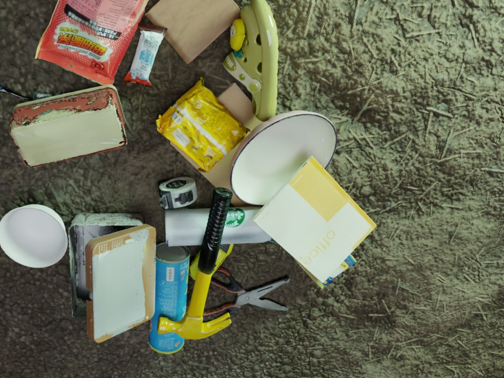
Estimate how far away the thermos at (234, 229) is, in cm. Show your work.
Opposite edges: (165, 240), (271, 237)
Actual size across the line of sight ≈ 18.5 cm
Size in pixels = sqrt((271 - 165)^2 + (240 - 237)^2) = 106 px
Focal length ≈ 520 px
Distance from the camera = focal length * actual size / size in pixels = 520 * 18.5 / 106 = 90.8 cm
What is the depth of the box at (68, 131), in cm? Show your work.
Opposite edges: (11, 137), (123, 113)
Actual size across the line of sight ≈ 17.7 cm
Size in pixels = sqrt((123 - 11)^2 + (137 - 113)^2) = 115 px
Distance from the camera = focal length * actual size / size in pixels = 520 * 17.7 / 115 = 80.0 cm
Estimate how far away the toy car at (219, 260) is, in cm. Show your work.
Opposite edges: (189, 266), (232, 249)
Actual size across the line of sight ≈ 8.6 cm
Size in pixels = sqrt((232 - 189)^2 + (266 - 249)^2) = 46 px
Distance from the camera = focal length * actual size / size in pixels = 520 * 8.6 / 46 = 97.2 cm
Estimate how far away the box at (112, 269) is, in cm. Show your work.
Opposite edges: (100, 213), (100, 342)
Actual size across the line of sight ≈ 21.7 cm
Size in pixels = 342 - 213 = 129 px
Distance from the camera = focal length * actual size / size in pixels = 520 * 21.7 / 129 = 87.5 cm
